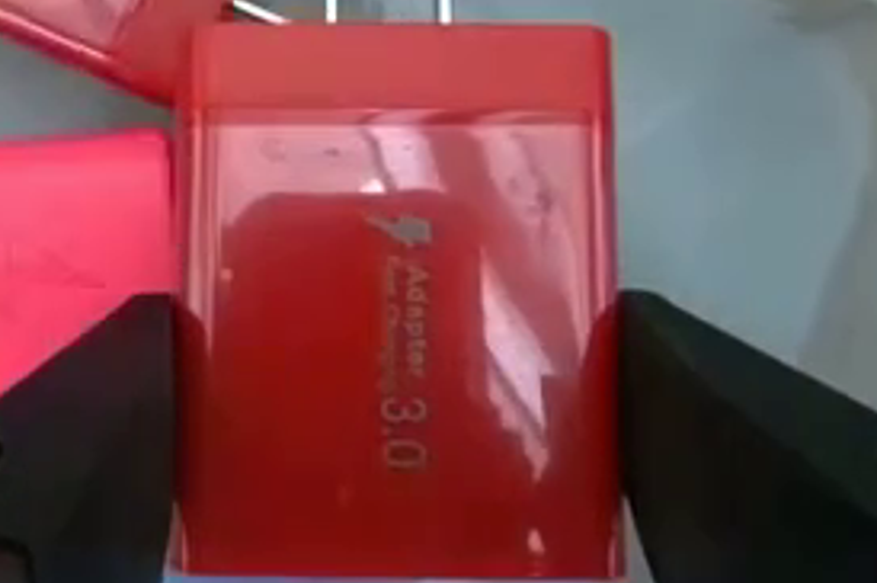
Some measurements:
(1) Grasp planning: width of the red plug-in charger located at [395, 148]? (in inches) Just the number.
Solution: 1.6
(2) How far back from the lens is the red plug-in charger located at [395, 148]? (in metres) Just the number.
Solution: 0.099
